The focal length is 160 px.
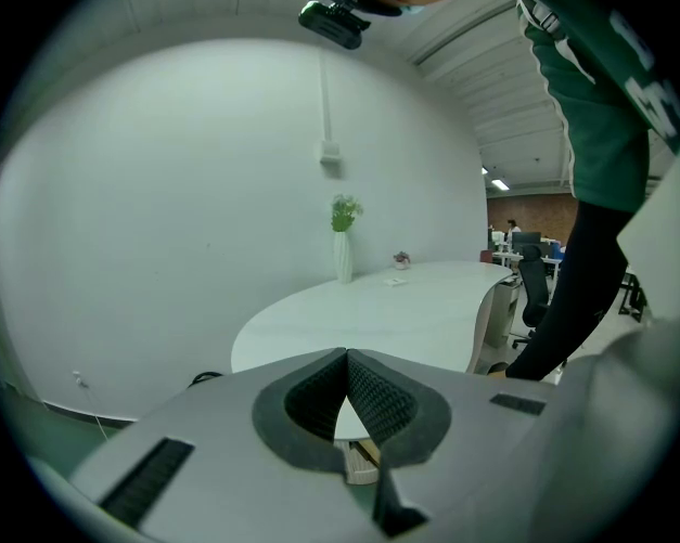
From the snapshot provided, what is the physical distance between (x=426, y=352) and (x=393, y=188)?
85.8 cm

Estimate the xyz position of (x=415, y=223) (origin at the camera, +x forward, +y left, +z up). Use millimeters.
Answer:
(940, -472, 298)

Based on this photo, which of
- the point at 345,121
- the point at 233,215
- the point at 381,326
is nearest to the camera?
the point at 381,326

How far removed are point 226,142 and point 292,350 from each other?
775 millimetres

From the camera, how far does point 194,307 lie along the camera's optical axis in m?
0.52

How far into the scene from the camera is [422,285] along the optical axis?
550 mm

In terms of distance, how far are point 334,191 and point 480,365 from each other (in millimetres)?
1888

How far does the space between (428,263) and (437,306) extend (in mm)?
587

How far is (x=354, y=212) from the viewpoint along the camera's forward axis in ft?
2.09

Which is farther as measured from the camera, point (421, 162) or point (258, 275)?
point (421, 162)

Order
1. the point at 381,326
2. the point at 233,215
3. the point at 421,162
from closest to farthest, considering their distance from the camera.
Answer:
the point at 381,326 < the point at 233,215 < the point at 421,162

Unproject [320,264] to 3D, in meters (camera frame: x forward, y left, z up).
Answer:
(0.719, 0.086, 0.029)

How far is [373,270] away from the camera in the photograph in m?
0.85

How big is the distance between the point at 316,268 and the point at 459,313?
1.823 ft

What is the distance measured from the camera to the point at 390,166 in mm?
803

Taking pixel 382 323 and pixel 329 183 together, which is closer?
pixel 382 323

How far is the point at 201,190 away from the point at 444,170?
1.52 metres

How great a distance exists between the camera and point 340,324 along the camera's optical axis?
0.36m

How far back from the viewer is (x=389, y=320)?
36.0cm

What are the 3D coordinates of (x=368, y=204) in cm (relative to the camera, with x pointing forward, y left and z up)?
(77.7, -14.1, 33.8)

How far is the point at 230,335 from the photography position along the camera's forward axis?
0.59 meters

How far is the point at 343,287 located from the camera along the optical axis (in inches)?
24.62

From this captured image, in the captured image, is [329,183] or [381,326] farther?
[329,183]
